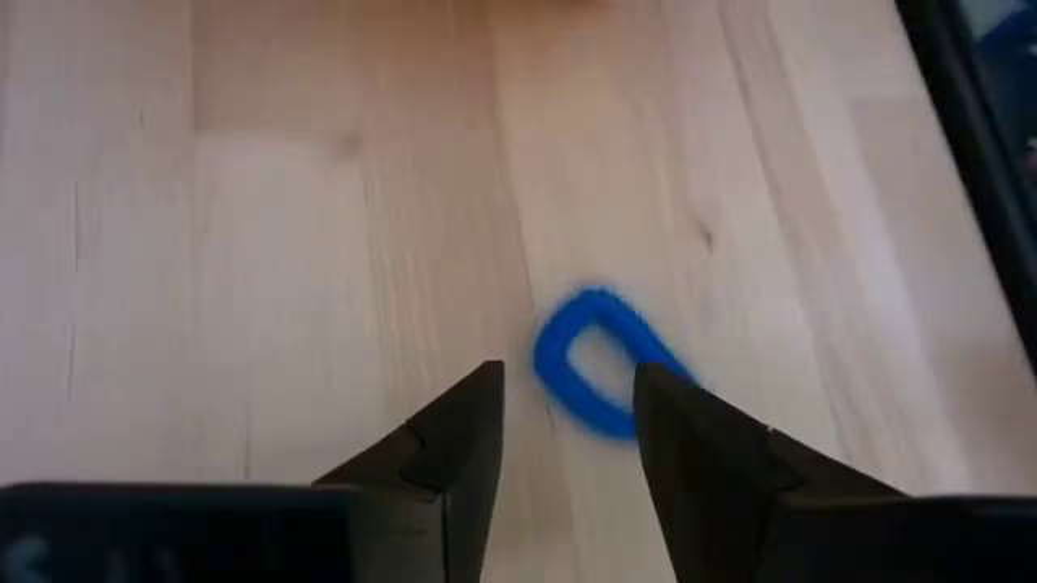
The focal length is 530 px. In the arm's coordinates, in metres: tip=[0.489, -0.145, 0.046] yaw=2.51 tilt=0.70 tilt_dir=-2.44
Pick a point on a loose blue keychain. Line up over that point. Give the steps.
Loose blue keychain: pixel (603, 360)
Spot straight below the gripper: (529, 412)
Error right in the picture ≈ 0.022 m
Error up in the picture ≈ 0.015 m
Picture right, in the arm's axes = (cos(yaw), sin(yaw)) = (cos(2.51), sin(2.51)) = (-0.807, 0.590)
Picture up, in the arm's axes = (-sin(yaw), cos(yaw)) = (-0.590, -0.807)
Move = error right × picture right + error up × picture up = 0.022 × (-0.807, 0.590) + 0.015 × (-0.590, -0.807) = (-0.027, 0.001) m
Target = tip + move = (0.489, -0.145) + (-0.027, 0.001) = (0.462, -0.144) m
Distance to move = √((-0.027)² + 0.001²) = 0.027 m
Lined up already (within 0.02 m)? 0.027 ≥ 0.02, so no
